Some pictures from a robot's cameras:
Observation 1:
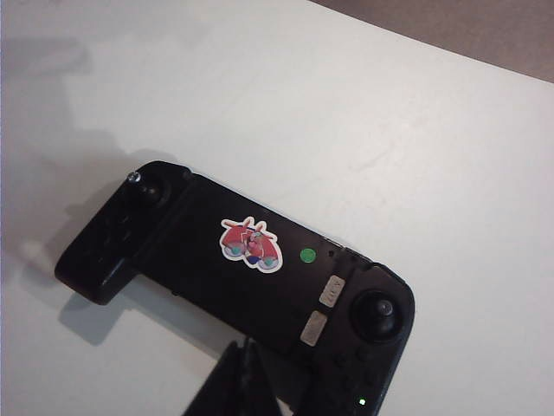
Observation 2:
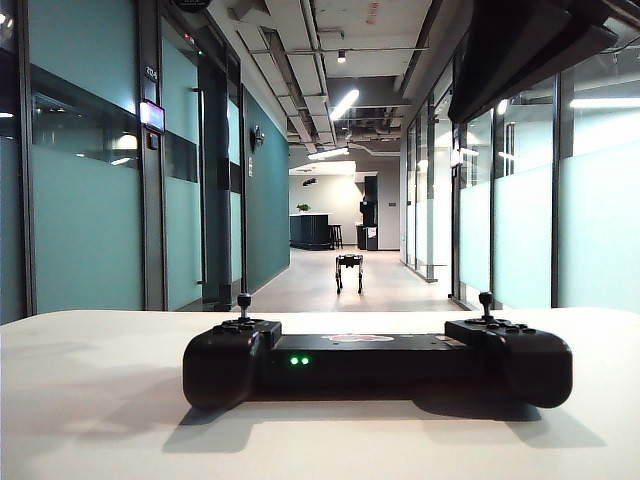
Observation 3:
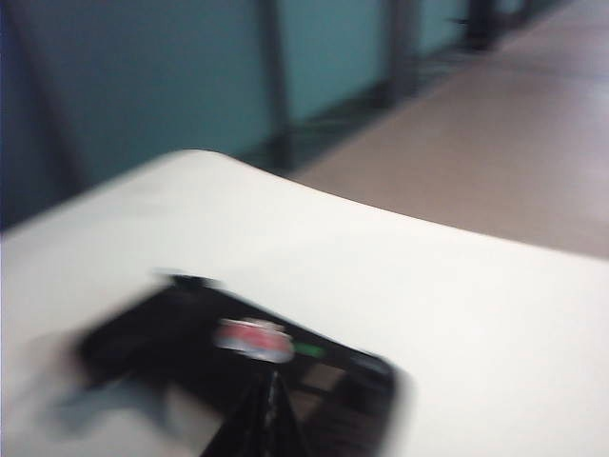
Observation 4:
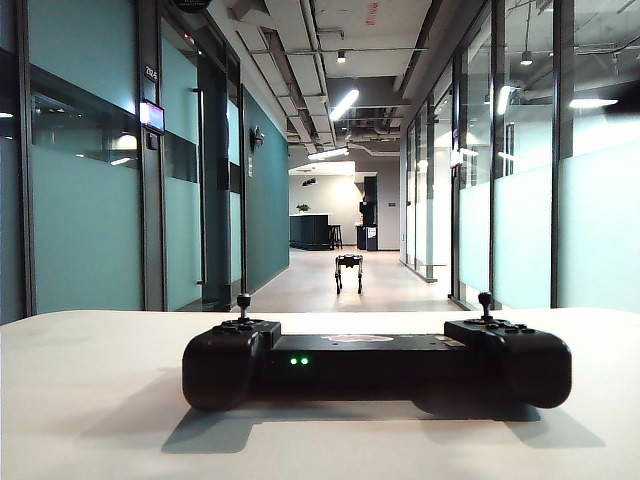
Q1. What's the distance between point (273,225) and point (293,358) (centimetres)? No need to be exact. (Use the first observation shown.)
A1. Approximately 8 cm.

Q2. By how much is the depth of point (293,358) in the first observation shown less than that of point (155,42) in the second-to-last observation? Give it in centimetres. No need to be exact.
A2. 123 cm.

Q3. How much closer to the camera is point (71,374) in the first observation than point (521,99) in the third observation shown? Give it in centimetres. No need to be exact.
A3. 262 cm.

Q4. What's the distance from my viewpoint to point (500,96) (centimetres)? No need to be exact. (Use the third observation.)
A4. Approximately 296 cm.

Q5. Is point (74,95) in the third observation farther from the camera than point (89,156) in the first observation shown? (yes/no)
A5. Yes.

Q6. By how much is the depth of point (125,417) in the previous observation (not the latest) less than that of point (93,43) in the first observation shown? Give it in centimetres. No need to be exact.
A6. 8 cm.

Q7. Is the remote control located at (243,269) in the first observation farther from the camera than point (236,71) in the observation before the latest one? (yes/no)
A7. No.

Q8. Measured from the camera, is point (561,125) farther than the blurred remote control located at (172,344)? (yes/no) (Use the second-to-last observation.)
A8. Yes.

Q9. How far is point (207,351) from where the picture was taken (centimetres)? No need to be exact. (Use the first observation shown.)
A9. Approximately 27 cm.

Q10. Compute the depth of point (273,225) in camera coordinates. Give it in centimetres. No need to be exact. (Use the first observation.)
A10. Approximately 27 cm.

